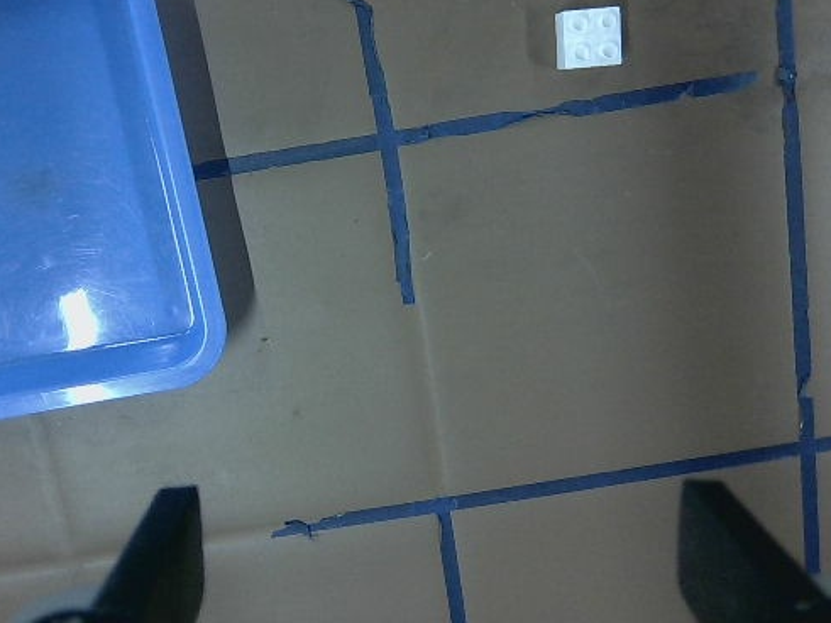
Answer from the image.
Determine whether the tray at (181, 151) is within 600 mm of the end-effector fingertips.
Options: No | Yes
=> Yes
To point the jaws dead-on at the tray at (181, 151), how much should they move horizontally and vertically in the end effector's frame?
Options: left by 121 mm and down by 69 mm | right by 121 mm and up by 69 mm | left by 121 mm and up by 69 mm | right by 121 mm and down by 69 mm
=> left by 121 mm and up by 69 mm
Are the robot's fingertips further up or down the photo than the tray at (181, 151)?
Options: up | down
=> down
